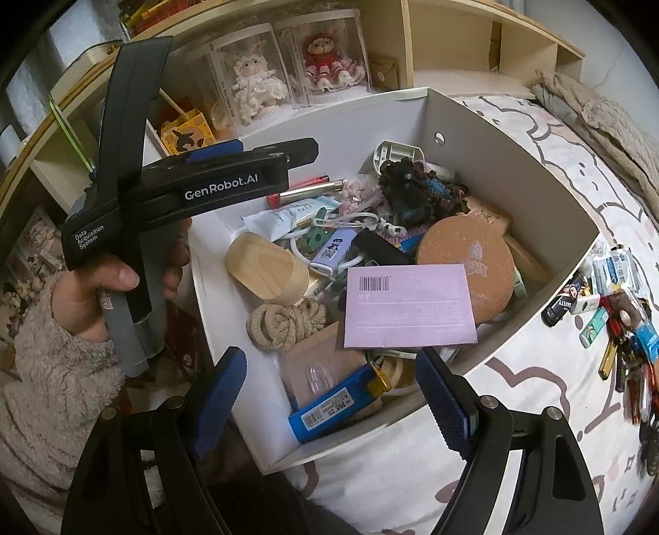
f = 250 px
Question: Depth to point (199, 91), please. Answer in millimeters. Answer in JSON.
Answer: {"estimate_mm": 361}

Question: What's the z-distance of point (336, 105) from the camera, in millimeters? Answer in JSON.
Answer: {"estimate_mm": 219}

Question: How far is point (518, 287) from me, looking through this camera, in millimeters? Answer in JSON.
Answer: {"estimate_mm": 188}

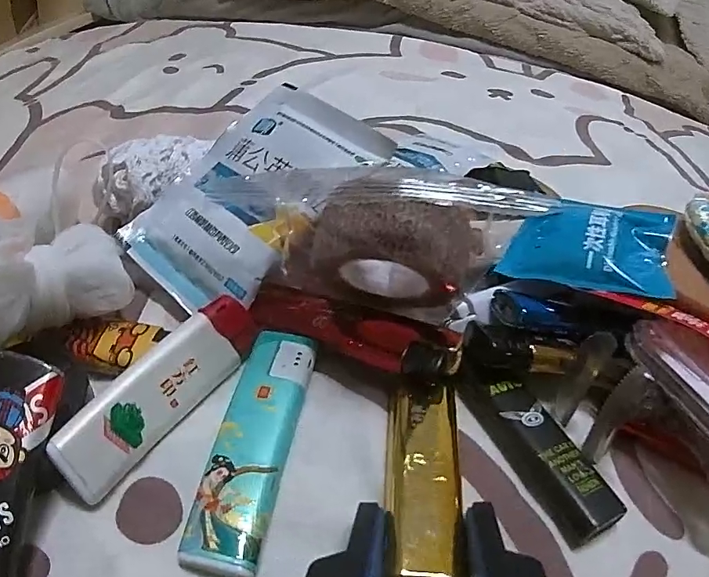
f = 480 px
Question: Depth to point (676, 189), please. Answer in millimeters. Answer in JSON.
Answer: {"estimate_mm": 298}

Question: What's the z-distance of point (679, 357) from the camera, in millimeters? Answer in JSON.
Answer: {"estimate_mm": 121}

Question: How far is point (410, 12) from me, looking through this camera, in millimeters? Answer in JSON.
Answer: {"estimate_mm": 554}

